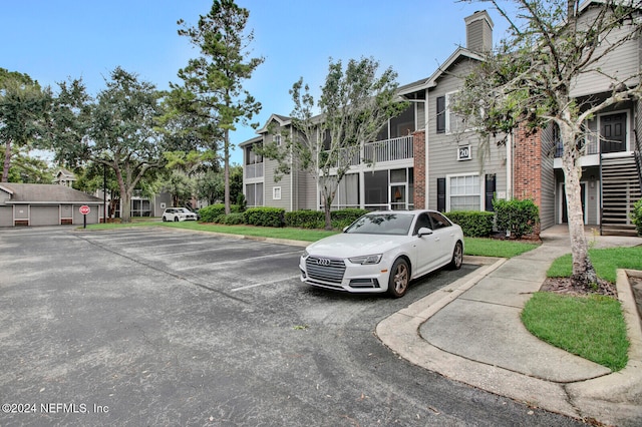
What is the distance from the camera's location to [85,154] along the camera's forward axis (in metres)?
33.4

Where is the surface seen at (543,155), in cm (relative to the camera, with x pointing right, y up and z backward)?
(919, 239, -1345)

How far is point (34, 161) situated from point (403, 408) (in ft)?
227

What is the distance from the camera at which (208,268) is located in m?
8.31

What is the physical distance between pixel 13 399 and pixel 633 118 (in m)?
21.2

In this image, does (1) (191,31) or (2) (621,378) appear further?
(1) (191,31)

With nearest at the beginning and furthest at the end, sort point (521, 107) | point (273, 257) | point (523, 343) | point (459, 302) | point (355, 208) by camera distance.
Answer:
point (523, 343) < point (459, 302) < point (521, 107) < point (273, 257) < point (355, 208)

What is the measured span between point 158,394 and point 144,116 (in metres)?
38.5

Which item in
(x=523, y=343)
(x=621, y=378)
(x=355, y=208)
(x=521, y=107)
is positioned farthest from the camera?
(x=355, y=208)

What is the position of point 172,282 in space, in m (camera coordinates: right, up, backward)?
(-3.13, -1.44, -6.83)

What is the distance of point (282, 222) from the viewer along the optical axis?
67.7 feet

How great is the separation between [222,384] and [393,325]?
220 cm

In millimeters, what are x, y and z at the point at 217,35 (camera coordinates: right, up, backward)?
(-7622, 13072, -23875)

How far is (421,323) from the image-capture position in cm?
414

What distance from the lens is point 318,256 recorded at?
549 centimetres

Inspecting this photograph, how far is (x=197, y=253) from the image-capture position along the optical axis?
11.0 metres

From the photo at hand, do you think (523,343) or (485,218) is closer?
(523,343)

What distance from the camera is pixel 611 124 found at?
15.3 metres

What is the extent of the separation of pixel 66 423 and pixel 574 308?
219 inches

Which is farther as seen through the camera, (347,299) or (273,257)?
(273,257)

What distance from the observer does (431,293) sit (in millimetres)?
5695

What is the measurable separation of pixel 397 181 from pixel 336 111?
16.6 ft

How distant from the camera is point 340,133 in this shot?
1490 cm
